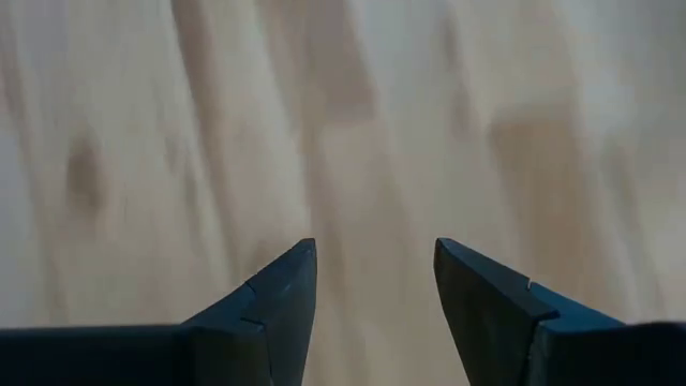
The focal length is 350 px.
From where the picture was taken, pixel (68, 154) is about 17.5 centimeters away.
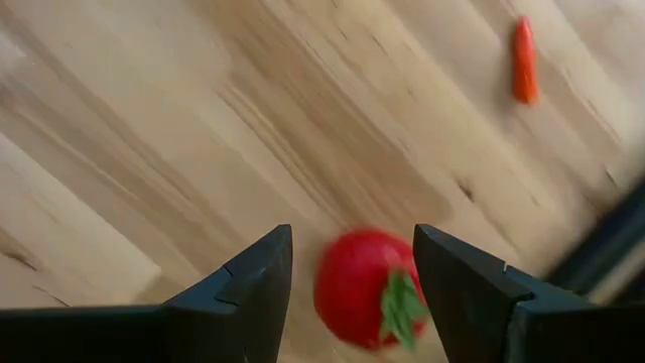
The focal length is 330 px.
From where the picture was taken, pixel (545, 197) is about 23.7 centimeters away.
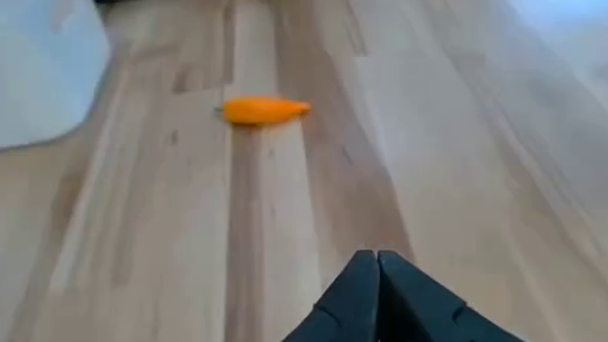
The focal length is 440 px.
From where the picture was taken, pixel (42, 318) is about 20.8 centimeters away.
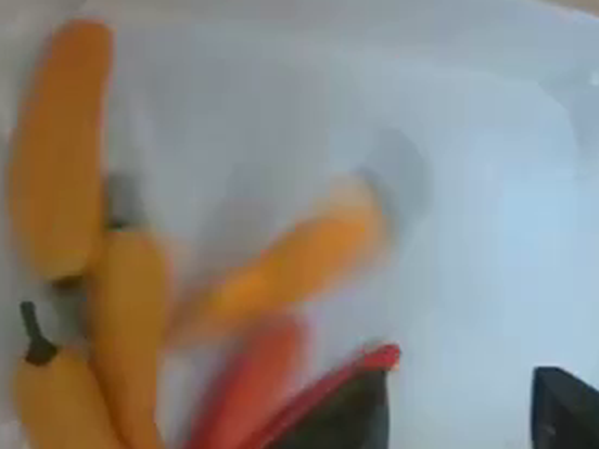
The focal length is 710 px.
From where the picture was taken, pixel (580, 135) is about 22.3 centimeters away.
